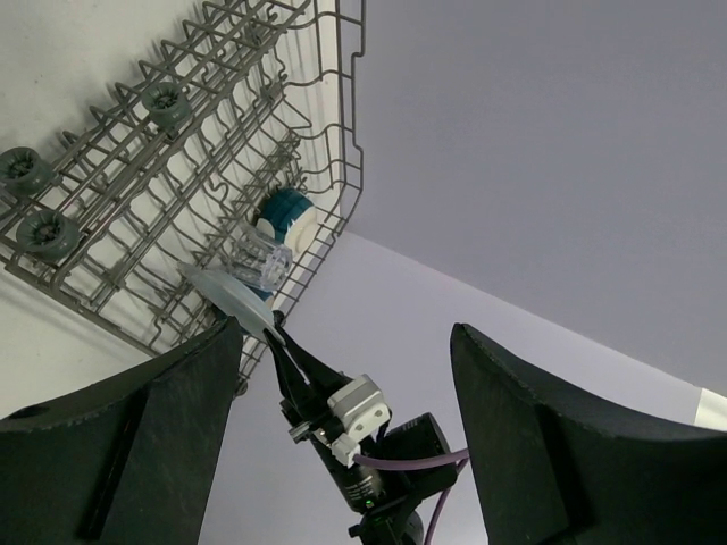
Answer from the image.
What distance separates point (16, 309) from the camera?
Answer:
37.2 cm
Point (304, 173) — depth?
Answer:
76.8 cm
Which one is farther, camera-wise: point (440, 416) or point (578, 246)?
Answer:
Point (440, 416)
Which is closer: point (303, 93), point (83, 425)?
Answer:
Point (83, 425)
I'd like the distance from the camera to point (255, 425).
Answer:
87.1 cm
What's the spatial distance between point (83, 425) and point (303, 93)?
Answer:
65.0 cm
